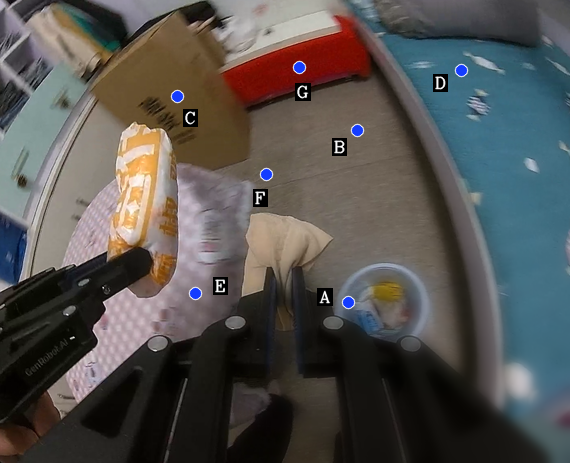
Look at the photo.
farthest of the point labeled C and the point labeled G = point labeled G
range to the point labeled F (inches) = 48.0
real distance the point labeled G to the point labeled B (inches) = 18.4
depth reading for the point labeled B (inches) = 44.2
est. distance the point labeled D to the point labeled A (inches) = 34.4
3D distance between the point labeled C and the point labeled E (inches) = 37.0
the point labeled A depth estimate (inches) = 27.7
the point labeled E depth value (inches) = 11.3
